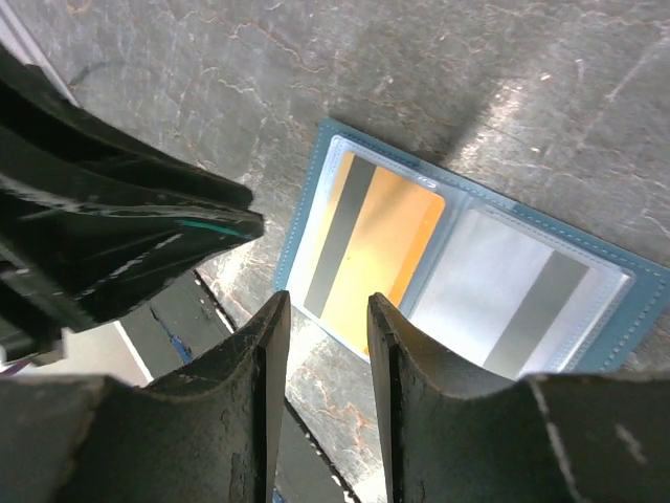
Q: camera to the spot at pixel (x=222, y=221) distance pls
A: 6.8 inches.
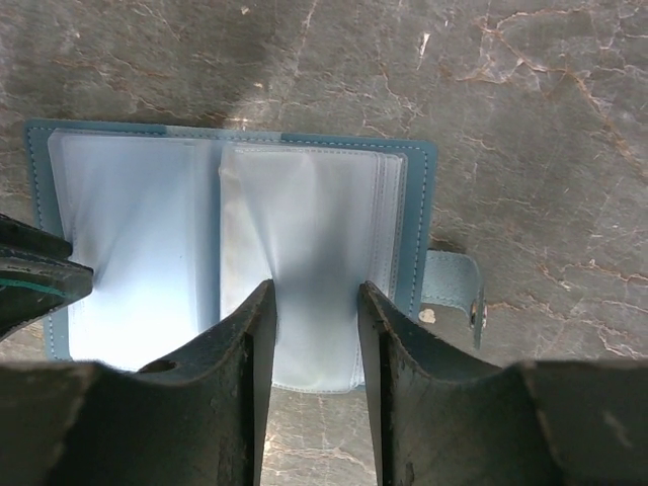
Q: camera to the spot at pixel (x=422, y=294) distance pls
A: 6.3 inches.
